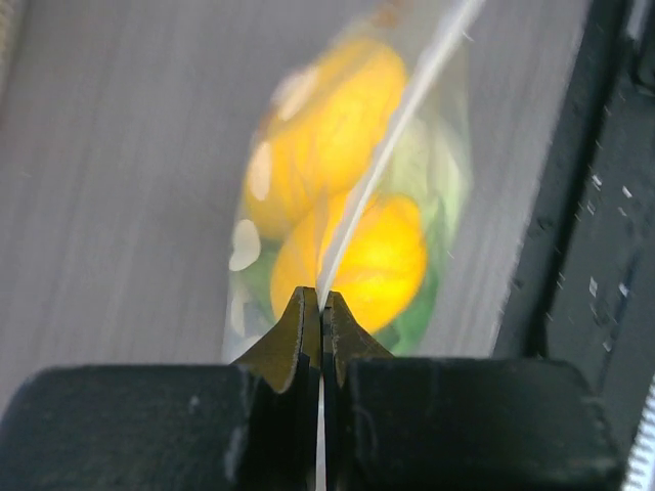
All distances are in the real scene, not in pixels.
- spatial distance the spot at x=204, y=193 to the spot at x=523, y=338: 12.5 inches
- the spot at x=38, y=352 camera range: 13.7 inches
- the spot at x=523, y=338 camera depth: 14.5 inches
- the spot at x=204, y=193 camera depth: 13.7 inches
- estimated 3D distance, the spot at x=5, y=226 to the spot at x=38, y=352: 4.5 inches
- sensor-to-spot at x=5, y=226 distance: 13.6 inches
